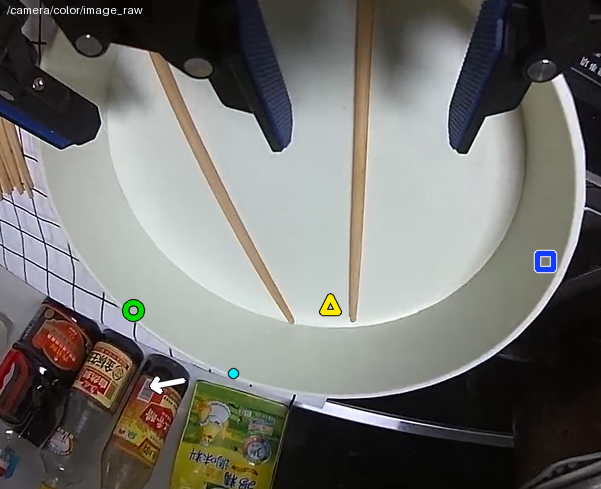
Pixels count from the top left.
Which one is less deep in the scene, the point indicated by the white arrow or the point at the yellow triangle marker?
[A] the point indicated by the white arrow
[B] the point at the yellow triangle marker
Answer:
B
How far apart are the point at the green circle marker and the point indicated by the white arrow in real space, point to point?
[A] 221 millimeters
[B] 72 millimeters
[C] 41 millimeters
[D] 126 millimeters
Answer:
A
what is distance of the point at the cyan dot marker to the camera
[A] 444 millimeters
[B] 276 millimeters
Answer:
B
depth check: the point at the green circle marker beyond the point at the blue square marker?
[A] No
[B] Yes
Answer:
B
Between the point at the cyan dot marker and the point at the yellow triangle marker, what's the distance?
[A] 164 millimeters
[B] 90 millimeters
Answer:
B
